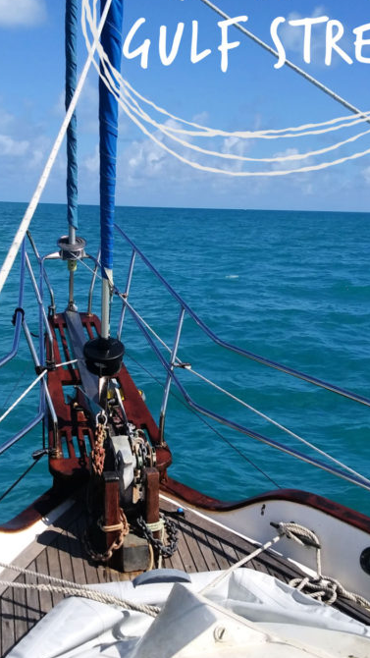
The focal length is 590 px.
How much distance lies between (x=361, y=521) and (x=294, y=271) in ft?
96.1

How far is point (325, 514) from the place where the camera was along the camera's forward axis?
4.20 metres

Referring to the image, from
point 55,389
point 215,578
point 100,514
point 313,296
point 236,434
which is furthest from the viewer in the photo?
point 313,296

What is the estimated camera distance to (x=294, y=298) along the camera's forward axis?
958 inches

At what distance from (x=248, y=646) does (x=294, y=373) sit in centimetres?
207

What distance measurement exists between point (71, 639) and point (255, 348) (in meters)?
13.9

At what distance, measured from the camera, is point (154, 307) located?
20498mm

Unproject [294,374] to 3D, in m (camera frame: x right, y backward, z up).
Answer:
(0.73, -3.90, -0.31)

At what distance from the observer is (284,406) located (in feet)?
39.9

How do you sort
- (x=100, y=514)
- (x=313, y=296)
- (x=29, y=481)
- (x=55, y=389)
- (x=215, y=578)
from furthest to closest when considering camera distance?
1. (x=313, y=296)
2. (x=29, y=481)
3. (x=55, y=389)
4. (x=100, y=514)
5. (x=215, y=578)

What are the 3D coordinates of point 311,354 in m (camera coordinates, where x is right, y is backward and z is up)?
(3.49, -16.15, -0.70)

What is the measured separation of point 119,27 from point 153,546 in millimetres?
3522

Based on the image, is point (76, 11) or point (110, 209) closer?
point (110, 209)

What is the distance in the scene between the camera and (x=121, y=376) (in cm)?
641

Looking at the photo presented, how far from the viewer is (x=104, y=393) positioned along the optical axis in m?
4.47

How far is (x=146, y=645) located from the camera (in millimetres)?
2038

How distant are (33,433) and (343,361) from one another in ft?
27.0

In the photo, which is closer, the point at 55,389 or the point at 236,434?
the point at 55,389

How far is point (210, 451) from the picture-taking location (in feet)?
33.7

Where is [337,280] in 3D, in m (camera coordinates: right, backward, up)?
(7.61, -29.37, 2.41)

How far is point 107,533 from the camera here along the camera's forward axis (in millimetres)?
3874

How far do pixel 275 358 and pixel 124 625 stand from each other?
501 inches
